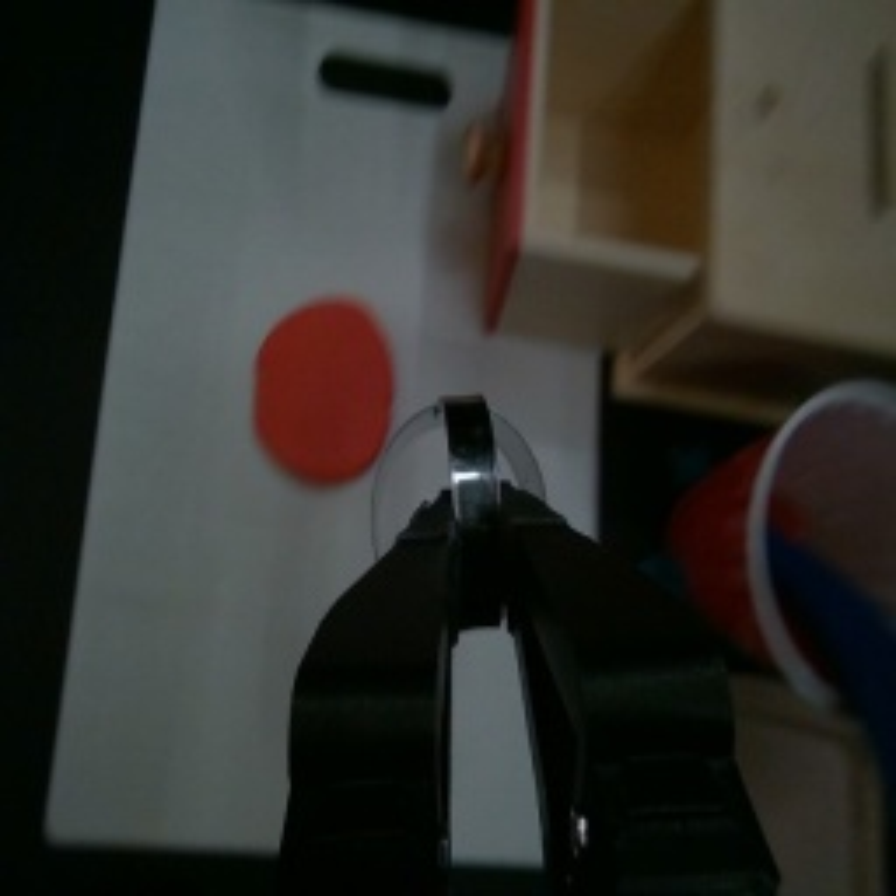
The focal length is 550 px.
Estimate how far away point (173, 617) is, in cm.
26.8
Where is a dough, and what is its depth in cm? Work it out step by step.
Position in the image: (323, 379)
Edge pixels: (258, 386), (391, 396)
Apparent size = √((391 − 258)² + (396 − 386)²) = 133 px
Real size ≈ 6.9 cm
Distance = focal length × real size ÷ apparent size = 550 × 6.9 ÷ 133 = 28.5 cm
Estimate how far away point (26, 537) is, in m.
0.268
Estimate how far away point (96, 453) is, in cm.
27.5
